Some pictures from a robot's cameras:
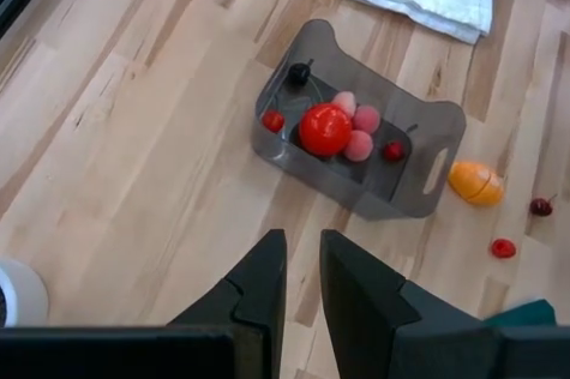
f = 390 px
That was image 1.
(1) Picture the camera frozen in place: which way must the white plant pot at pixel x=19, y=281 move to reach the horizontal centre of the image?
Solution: right
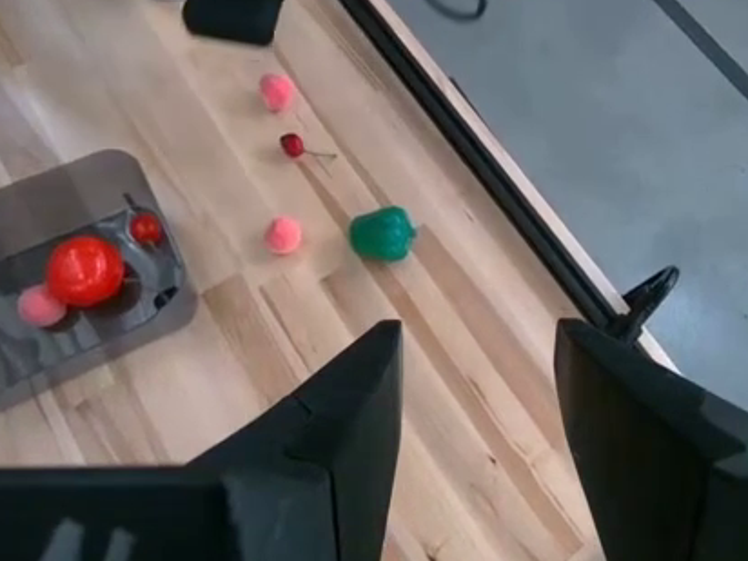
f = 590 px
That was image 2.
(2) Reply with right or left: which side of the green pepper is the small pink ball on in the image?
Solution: left
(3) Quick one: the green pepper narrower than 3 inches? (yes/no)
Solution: yes
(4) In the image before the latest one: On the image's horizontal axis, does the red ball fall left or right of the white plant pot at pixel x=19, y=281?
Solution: right
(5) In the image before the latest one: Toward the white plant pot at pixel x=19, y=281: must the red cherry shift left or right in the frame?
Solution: left
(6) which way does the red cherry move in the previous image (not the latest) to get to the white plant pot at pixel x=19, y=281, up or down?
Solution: down
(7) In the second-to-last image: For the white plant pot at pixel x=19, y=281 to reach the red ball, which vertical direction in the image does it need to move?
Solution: up
